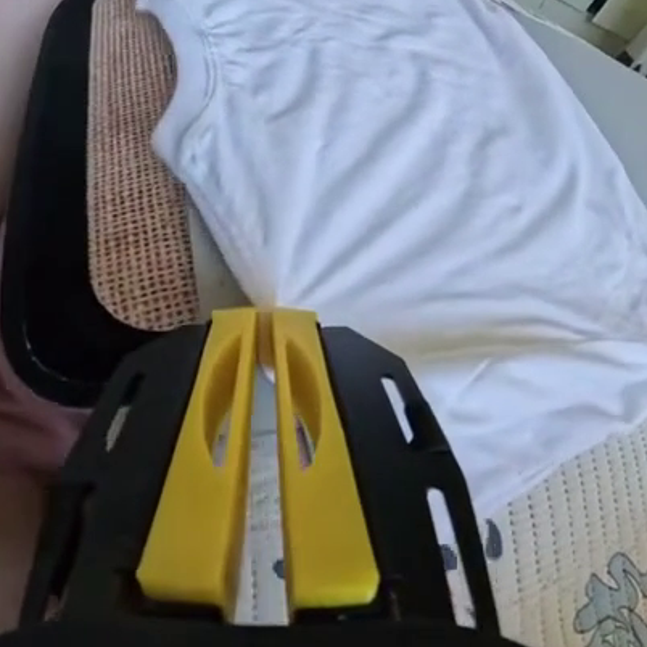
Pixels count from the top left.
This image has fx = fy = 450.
Which is nearer in depth, the spot at pixel x=123, y=462 or the spot at pixel x=565, y=105?
spot at pixel x=123, y=462
distance from camera to the spot at pixel x=552, y=367, in millimeters?
213
What is the distance between the camera and the spot at pixel x=491, y=528, in millimeters?
184
